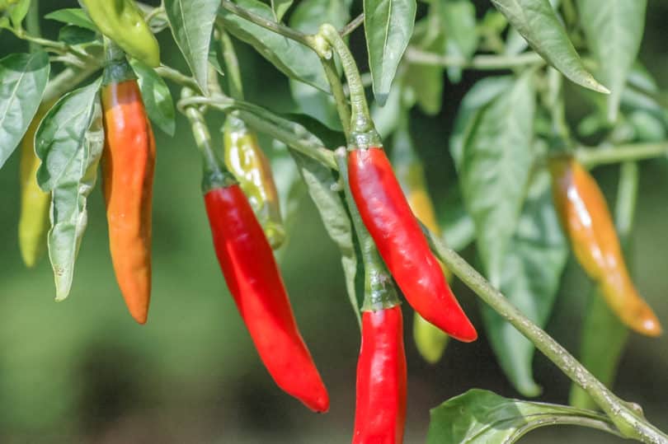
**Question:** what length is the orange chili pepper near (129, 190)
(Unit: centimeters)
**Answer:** 6.0 cm.

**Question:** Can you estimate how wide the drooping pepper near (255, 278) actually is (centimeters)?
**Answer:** 1.3 cm.

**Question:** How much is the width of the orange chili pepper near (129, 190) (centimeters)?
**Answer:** 1.1 cm.

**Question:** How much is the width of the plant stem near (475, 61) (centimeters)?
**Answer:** 0.4 cm.

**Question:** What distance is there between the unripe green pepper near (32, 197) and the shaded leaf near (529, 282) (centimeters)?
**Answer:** 18.8 cm.

